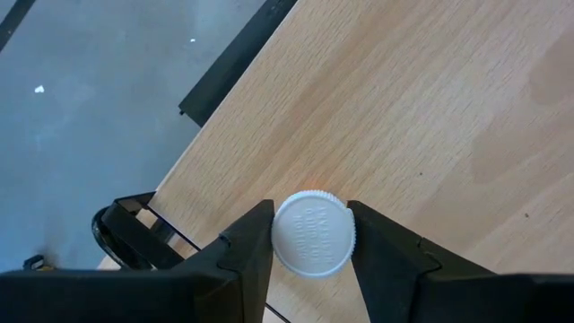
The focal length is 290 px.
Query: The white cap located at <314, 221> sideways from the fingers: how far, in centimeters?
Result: left by 0.2 cm
